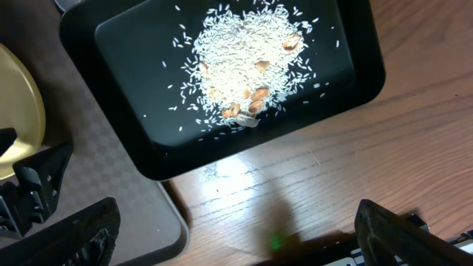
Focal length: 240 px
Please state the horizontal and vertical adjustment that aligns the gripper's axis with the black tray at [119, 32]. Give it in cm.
The sideways and vertical offset from the gripper's axis to the black tray at [119, 32] is 12.3 cm left and 6.2 cm up.
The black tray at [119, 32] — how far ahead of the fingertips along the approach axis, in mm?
Along where the gripper points, the separation between its tips and the black tray at [119, 32] is 200 mm.
